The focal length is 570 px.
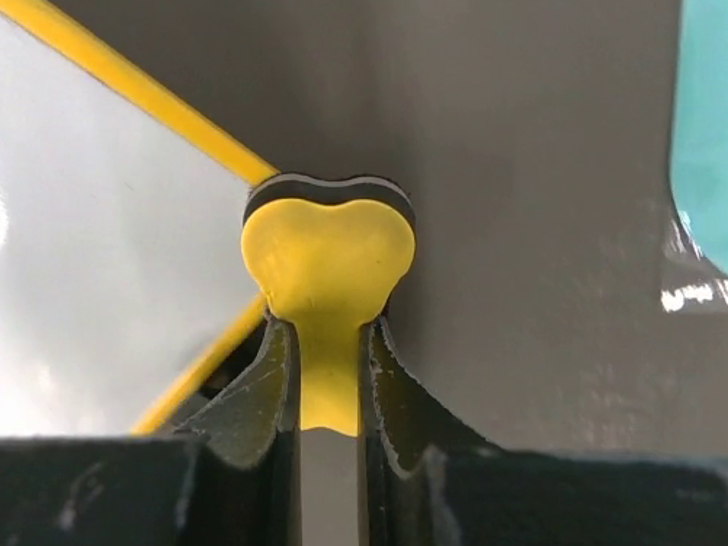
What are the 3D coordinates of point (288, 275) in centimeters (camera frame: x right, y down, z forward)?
(-1.8, 0.0, 13.6)

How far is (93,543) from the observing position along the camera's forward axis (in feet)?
0.117

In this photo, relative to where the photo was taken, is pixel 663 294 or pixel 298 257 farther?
pixel 663 294

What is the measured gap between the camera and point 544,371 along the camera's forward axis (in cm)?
16.7

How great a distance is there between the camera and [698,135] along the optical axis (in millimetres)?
149

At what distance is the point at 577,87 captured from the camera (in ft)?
0.496

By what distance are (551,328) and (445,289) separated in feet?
0.105

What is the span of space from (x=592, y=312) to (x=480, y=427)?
1.85 inches

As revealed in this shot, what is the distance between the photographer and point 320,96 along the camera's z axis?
0.161 m

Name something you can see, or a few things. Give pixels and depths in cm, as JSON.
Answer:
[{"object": "yellow eraser", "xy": [327, 260], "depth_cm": 13.6}]

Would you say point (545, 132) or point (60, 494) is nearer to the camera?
point (60, 494)

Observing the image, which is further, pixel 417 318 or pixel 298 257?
pixel 417 318

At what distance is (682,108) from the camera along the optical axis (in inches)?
5.85

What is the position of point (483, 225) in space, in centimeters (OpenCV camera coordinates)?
(3.4, -1.3, 16.1)

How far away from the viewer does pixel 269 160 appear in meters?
0.166

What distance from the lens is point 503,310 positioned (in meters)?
0.165

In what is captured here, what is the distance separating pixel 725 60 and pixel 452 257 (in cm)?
8.7

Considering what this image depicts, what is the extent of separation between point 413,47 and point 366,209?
0.055 metres
